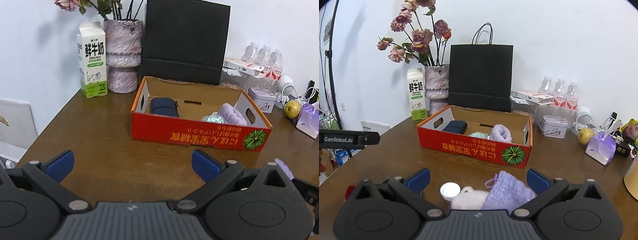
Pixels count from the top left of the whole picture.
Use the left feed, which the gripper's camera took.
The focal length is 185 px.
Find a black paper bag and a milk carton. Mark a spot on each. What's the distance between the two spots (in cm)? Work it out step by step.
Black paper bag: at (186, 41), depth ≈ 50.8 cm
Milk carton: at (92, 61), depth ≈ 52.7 cm
Gap across the image ≈ 28.2 cm
Depth gap = 52.7 - 50.8 = 1.9 cm
Straight-line distance = sqrt(gap across the image^2 + depth gap^2) = sqrt(28.2^2 + 1.9^2) = 28.3 cm
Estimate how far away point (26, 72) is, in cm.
75.3
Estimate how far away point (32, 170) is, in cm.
8.3
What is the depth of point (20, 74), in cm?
76.4
